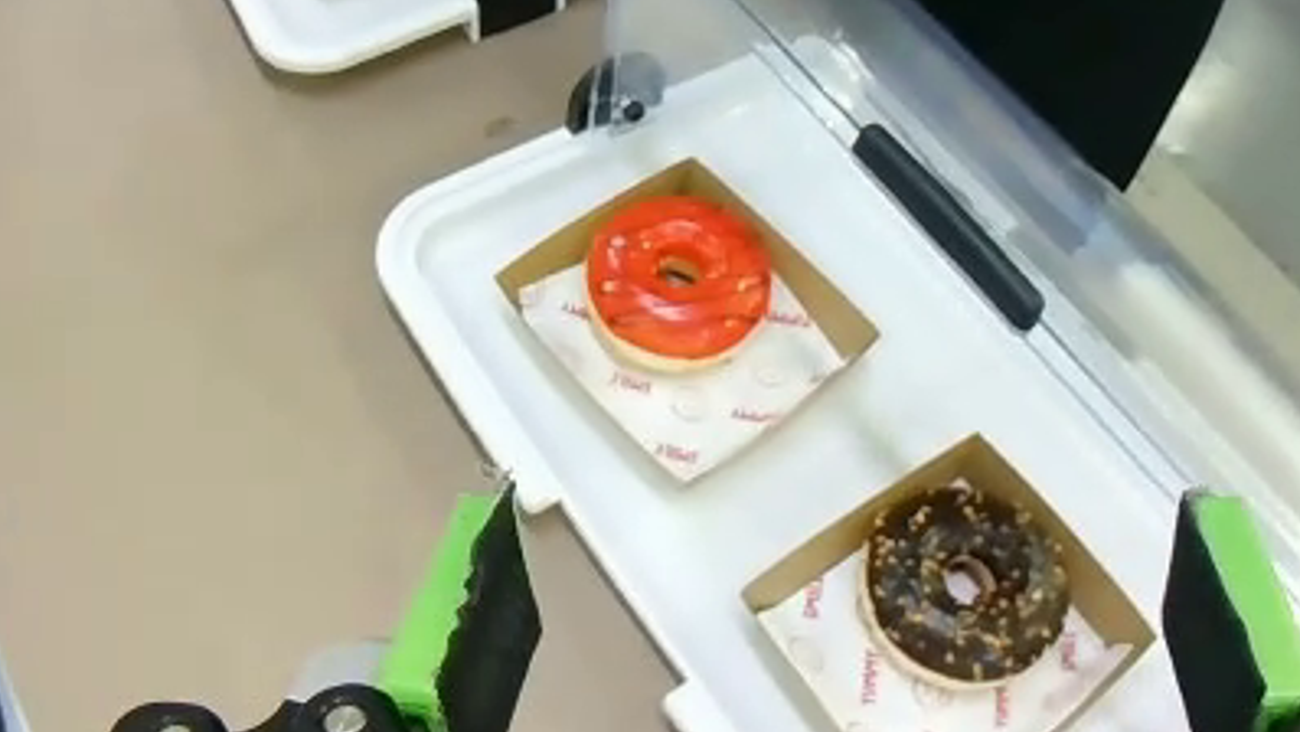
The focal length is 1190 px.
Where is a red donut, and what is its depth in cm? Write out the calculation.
Position in the image: (674, 269)
Endpoints: (589, 284), (769, 284)
Span in the image = 769 - 589 = 180 px
Actual span: about 8.6 cm
Distance = focal length * actual span / span in the image = 1190 * 8.6 / 180 = 56.9 cm
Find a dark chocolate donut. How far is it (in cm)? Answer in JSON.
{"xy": [942, 531], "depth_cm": 50.7}
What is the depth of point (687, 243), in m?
0.57
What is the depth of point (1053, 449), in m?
0.57
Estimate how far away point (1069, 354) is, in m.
0.39
